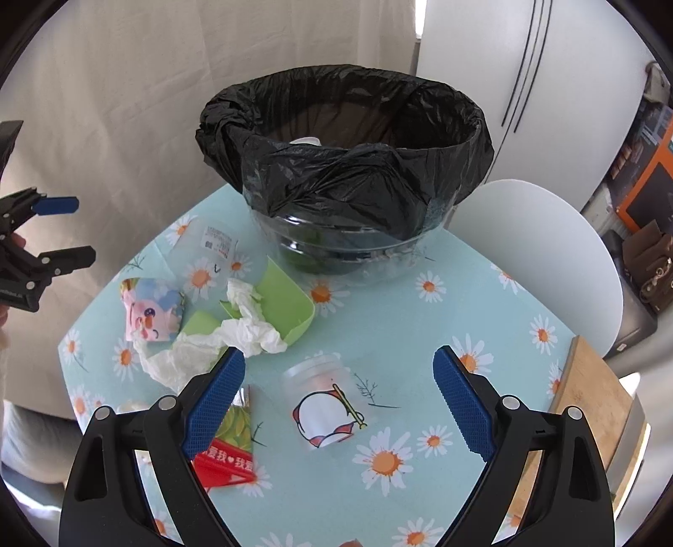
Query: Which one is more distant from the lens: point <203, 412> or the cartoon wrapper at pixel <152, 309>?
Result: the cartoon wrapper at pixel <152, 309>
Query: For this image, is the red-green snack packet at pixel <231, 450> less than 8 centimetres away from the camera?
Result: No
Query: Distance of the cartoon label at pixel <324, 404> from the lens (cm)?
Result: About 17.1 centimetres.
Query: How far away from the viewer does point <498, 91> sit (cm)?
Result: Looks like 70.6 centimetres.
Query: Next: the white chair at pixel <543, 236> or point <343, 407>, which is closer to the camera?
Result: point <343, 407>
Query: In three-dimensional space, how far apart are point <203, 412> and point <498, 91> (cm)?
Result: Straight line: 127.6 centimetres.
